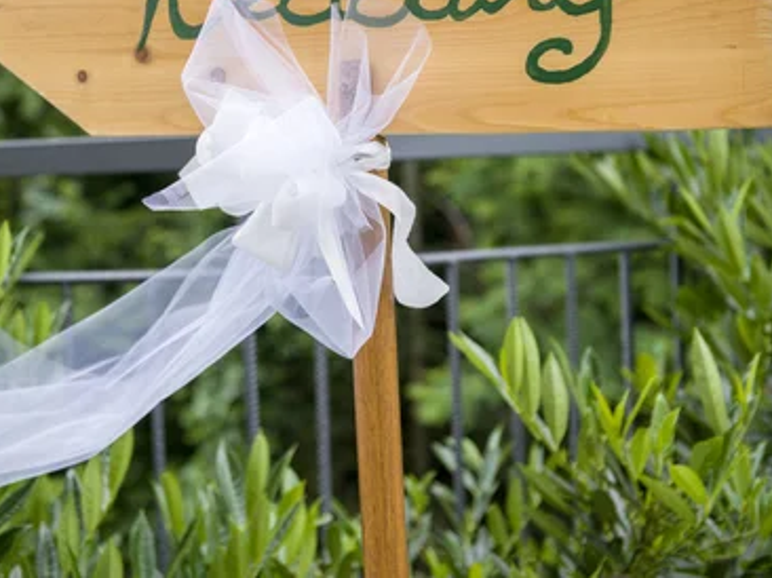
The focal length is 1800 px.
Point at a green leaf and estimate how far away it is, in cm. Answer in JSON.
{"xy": [707, 384], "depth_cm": 150.0}
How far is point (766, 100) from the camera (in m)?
1.24
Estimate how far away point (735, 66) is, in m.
1.25
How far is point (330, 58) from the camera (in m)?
1.34
